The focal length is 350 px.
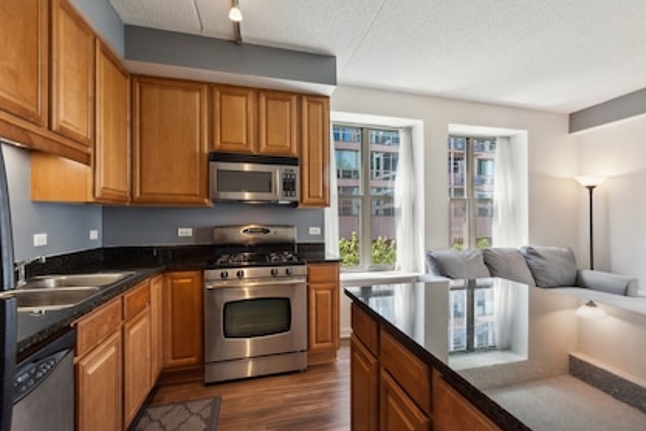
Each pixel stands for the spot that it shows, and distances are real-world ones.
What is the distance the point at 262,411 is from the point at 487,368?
1.98 metres

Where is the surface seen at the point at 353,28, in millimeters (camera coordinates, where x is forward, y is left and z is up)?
(2582, -253, 1419)

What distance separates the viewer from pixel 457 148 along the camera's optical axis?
177 inches

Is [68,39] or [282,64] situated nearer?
[68,39]

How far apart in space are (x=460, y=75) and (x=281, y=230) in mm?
2389

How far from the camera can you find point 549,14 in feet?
7.50

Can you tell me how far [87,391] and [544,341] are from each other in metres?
1.83

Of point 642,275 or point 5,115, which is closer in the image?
point 5,115

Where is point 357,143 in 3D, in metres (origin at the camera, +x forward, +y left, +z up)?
(4.14, -0.44, 0.88)

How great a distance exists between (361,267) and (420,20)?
8.77 ft

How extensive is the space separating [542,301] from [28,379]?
1.85m

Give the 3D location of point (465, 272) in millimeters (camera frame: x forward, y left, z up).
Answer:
(3555, -1526, -591)

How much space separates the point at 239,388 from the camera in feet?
9.01

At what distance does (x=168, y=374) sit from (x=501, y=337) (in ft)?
8.76

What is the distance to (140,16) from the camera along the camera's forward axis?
2.57 meters

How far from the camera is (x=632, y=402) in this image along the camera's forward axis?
25.3 inches

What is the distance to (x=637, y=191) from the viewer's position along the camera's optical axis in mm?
3735

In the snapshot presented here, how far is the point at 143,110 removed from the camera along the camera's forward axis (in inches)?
115

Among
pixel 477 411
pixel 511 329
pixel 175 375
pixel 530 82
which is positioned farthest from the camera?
pixel 530 82

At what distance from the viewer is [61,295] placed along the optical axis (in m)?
1.99

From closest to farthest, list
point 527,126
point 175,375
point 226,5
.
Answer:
point 226,5 → point 175,375 → point 527,126

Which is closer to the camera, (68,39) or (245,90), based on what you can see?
(68,39)

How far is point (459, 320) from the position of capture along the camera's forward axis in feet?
4.13
